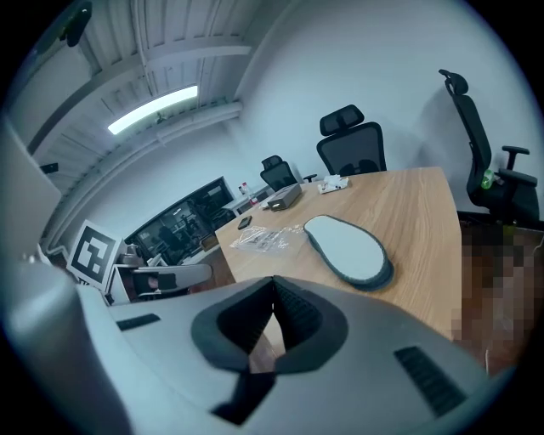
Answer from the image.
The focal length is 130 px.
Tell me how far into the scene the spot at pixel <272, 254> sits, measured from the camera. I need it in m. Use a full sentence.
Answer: The estimated depth of the spot at pixel <272, 254> from the camera is 0.393 m.
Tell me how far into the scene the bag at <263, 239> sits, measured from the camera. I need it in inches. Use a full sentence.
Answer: The bag at <263, 239> lies at roughly 20.3 in from the camera.
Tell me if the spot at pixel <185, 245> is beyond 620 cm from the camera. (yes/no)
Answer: no
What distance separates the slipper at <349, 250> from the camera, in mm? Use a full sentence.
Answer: Looking through the camera, the slipper at <349, 250> is about 223 mm away.
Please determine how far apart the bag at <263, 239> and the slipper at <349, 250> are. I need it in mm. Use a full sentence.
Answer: The Euclidean distance from the bag at <263, 239> to the slipper at <349, 250> measures 347 mm.
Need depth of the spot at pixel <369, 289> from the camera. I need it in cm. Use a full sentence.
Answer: The range from the camera to the spot at pixel <369, 289> is 16.1 cm.
